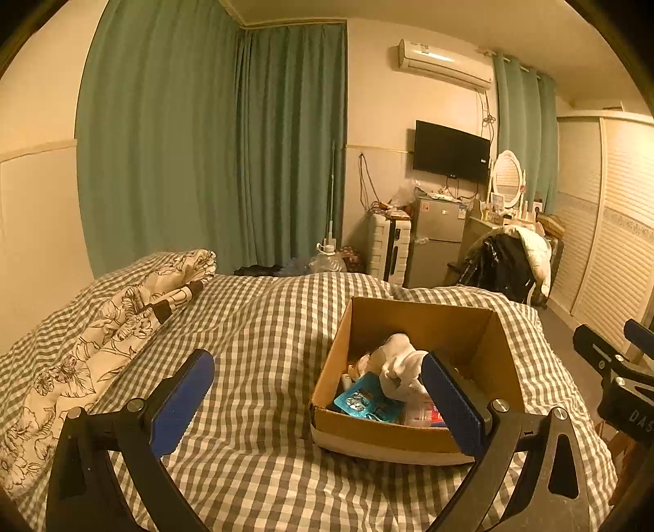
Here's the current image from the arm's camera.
In camera coordinates, point (279, 220) has a depth of 219cm.
In this photo, of point (243, 335) and point (366, 238), the more distant one is point (366, 238).
Between point (353, 166) and point (447, 210), the object deeper in the scene is point (353, 166).
The direct distance between point (279, 220) and point (243, 335) works out to 192cm.
Checking point (124, 342) against point (256, 199), the one with less depth is point (124, 342).
